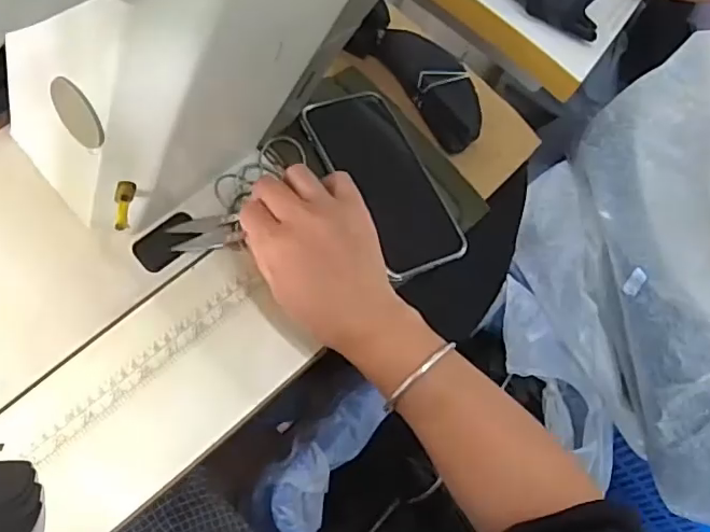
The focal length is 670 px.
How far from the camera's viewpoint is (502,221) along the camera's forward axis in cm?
65.2

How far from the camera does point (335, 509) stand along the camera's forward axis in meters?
0.79

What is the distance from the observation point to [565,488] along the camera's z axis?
15.46 inches

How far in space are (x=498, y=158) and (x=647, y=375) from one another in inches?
11.08

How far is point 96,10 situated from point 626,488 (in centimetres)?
86.4

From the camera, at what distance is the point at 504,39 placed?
778 mm

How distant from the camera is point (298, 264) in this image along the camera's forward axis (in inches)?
16.72

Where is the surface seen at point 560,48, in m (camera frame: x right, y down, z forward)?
(0.260, -0.265, 0.754)

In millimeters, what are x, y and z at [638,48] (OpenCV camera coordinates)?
(541, -404, 1107)

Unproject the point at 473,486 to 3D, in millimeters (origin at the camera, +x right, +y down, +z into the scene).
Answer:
(82, 141, 413)

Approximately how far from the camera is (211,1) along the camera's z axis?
24.6cm

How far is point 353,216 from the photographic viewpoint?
448 mm

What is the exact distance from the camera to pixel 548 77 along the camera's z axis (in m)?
0.77

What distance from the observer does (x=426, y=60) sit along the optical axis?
1.983ft

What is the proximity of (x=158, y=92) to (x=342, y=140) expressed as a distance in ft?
0.82
